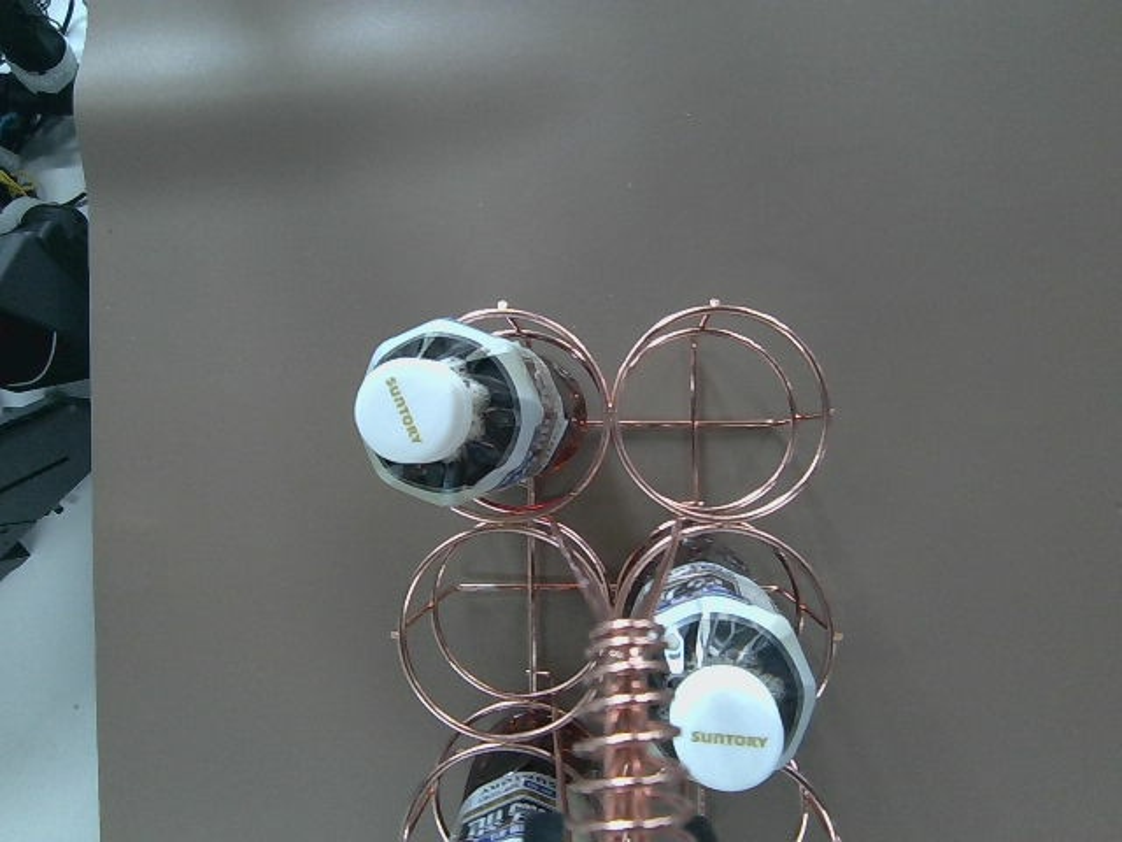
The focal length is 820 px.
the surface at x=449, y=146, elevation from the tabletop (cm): 0
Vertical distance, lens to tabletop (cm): 44
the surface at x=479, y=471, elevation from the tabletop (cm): 18
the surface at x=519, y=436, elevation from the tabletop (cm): 17
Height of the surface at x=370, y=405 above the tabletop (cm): 22
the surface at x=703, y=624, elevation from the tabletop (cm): 18
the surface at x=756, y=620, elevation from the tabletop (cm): 18
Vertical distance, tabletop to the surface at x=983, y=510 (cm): 0
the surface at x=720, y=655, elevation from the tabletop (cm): 19
